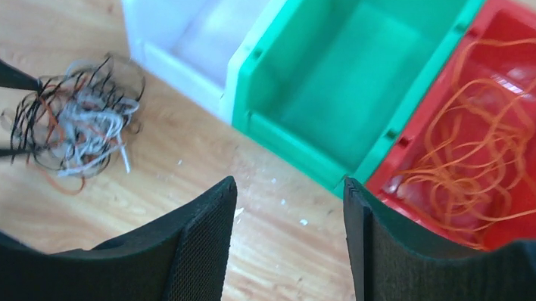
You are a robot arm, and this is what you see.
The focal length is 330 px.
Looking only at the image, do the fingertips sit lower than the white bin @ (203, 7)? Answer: Yes.
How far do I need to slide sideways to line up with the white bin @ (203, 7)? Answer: Estimate: 9.8 centimeters left.
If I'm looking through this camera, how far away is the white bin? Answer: I'd estimate 33.3 centimeters.
